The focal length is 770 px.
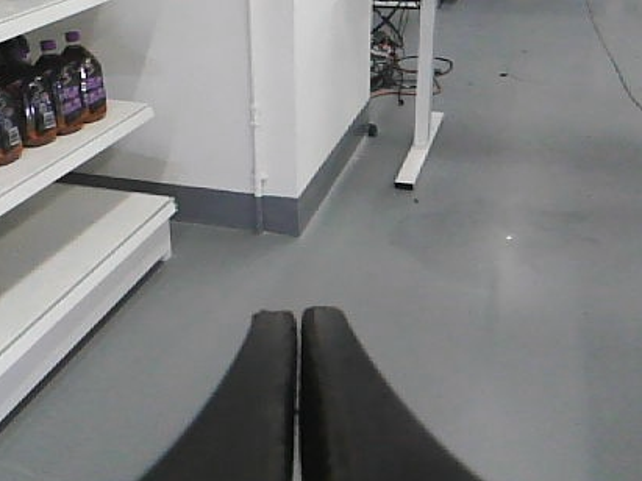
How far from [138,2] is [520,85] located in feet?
6.50

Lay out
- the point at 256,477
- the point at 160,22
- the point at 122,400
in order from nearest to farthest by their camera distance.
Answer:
1. the point at 256,477
2. the point at 122,400
3. the point at 160,22

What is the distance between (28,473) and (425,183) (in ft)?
4.69

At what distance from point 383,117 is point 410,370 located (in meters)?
1.45

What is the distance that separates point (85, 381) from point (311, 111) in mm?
856

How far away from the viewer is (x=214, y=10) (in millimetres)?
1799

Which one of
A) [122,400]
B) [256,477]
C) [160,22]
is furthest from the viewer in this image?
[160,22]

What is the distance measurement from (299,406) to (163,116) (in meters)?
1.94

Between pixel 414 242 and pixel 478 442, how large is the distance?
71.5cm

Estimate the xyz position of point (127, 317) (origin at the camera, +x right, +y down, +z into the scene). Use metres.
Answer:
(-0.441, 0.176, 1.771)

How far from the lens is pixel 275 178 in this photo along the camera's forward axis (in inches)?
78.03

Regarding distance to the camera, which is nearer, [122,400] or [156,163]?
[122,400]

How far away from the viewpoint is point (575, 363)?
1.68 m

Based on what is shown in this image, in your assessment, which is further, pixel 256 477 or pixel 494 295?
pixel 494 295

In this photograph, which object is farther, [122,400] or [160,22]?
[160,22]

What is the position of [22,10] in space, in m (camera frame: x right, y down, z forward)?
(-0.581, -0.449, 1.466)

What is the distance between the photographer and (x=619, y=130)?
279.1cm

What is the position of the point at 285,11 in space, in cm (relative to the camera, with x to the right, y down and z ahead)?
(-8.4, -53.5, 177.3)

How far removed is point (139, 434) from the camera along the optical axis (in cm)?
147.8

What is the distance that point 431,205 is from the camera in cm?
228.0

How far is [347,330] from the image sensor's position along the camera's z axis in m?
0.11

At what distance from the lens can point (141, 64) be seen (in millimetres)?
1906

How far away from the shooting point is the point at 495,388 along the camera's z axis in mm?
1625
